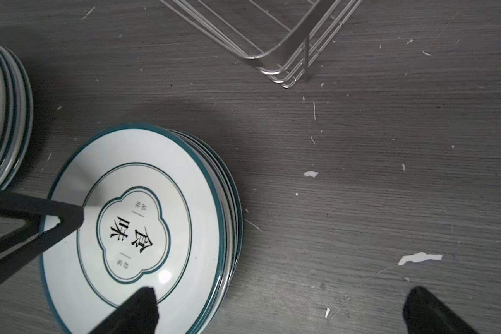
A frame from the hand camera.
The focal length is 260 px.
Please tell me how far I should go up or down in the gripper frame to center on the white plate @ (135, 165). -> 31mm down
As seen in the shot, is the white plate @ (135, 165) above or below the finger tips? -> above
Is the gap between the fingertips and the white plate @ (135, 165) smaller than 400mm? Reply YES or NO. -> YES
